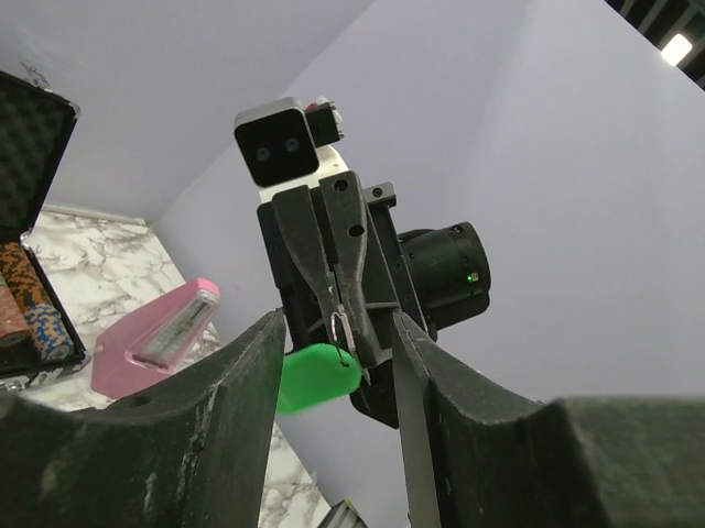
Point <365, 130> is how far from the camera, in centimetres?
approximately 85.2 cm
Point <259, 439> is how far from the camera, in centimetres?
approximately 10.5 cm
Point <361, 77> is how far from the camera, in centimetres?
approximately 85.4 cm
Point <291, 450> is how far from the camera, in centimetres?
approximately 84.1 cm
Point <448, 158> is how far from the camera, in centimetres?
approximately 79.9 cm
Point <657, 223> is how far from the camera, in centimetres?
approximately 69.0 cm
